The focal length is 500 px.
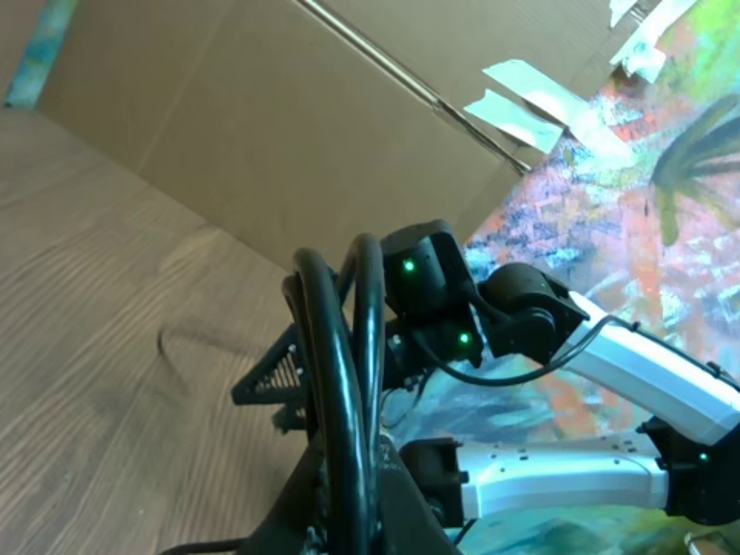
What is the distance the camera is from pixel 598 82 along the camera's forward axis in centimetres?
87.6

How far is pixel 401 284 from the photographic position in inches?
16.66

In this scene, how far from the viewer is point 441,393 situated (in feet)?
3.846

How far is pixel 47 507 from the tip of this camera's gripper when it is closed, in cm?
44.0

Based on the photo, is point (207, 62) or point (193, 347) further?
point (207, 62)

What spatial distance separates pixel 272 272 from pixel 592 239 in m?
0.646

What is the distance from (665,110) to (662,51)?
101 mm

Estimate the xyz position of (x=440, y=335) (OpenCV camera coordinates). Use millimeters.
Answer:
(60, 50, 435)

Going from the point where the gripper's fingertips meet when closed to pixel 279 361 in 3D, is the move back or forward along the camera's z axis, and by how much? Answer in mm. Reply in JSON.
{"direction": "forward", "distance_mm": 314}

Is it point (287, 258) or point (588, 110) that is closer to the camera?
point (588, 110)

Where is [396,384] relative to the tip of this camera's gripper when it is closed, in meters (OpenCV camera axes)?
(0.026, 0.061, 0.350)

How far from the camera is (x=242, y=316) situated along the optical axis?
0.802 meters

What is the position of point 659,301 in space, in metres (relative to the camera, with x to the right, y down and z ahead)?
(0.616, 0.051, 1.075)

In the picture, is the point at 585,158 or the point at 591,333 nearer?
the point at 591,333

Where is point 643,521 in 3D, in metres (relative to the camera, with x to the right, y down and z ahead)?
(0.640, 0.572, 1.173)

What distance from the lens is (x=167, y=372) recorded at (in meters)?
0.608

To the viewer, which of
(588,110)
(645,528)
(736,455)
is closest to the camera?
(736,455)

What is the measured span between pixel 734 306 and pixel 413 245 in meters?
1.004

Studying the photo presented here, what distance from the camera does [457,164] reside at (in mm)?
940

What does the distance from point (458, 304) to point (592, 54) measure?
2.177 feet

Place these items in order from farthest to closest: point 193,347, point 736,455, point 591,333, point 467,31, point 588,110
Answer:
point 588,110 > point 467,31 > point 193,347 > point 736,455 > point 591,333

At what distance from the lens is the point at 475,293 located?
0.422 metres

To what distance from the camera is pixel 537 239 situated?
3.352ft

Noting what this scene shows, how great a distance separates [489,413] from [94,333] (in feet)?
2.954

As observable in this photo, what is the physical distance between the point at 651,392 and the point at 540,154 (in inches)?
22.85

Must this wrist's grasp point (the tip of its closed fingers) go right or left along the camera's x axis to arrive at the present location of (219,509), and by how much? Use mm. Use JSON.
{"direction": "left", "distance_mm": 152}

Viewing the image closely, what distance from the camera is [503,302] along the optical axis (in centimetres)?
41.9
